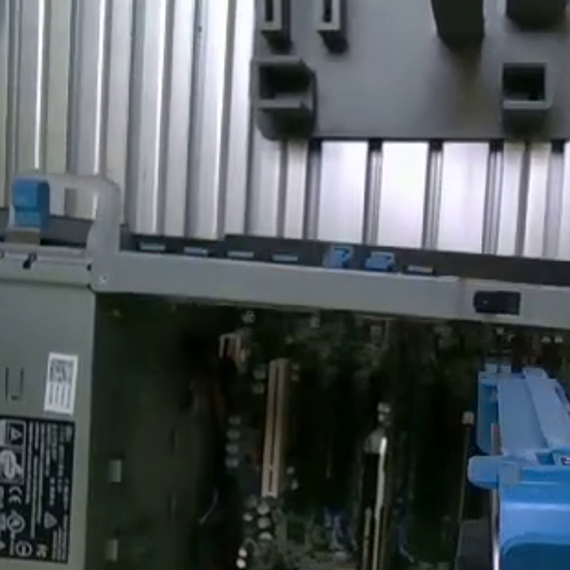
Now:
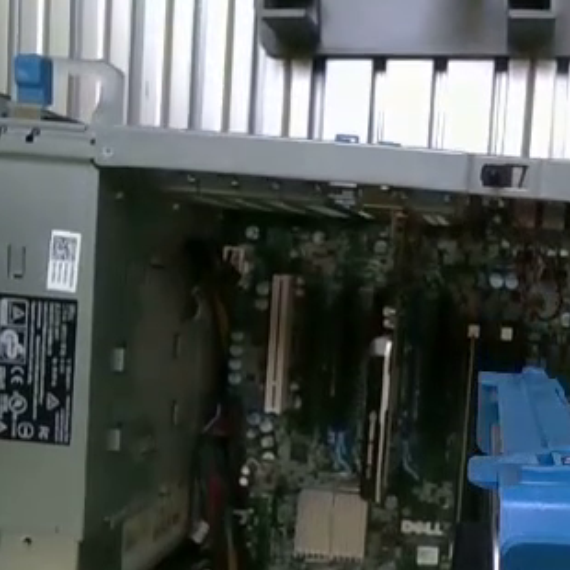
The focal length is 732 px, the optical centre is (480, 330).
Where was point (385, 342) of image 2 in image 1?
[380, 439]
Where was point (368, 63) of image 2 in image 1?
[364, 144]
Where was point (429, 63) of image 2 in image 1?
[424, 144]
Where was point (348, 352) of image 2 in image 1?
[344, 434]
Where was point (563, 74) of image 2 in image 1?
[558, 155]
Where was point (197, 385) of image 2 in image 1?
[194, 471]
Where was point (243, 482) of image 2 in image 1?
[240, 564]
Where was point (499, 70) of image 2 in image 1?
[494, 151]
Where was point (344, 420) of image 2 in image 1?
[340, 503]
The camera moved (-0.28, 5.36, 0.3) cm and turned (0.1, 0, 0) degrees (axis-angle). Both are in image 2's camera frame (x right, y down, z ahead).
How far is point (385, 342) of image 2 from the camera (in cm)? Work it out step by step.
In image 1: (380, 439)
Lens distortion: small
Corrected for the turn = (380, 439) rotated by (-0.1, 0, 0) degrees = (380, 440)
Disparity in y = 440 - 342 = 98 px
Pixels from centre = 440 - 330 = 110 px
Depth = (focal length · move down - pixels from centre · move ahead) / disparity = (732 · 5.36 - 110 · 0.3) / 98 = (3923.52 - 33) / 98 = 3890.52 / 98 = 39.7 cm
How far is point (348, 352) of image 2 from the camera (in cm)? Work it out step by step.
In image 1: (344, 434)
Lens distortion: small
Corrected for the turn = (344, 434) rotated by (-0.1, 0, 0) degrees = (344, 435)
Disparity in y = 435 - 352 = 83 px
Pixels from centre = 435 - 330 = 105 px
Depth = (focal length · move down - pixels from centre · move ahead) / disparity = (732 · 5.36 - 105 · 0.3) / 83 = (3923.52 - 31.5) / 83 = 3892.02 / 83 = 46.9 cm
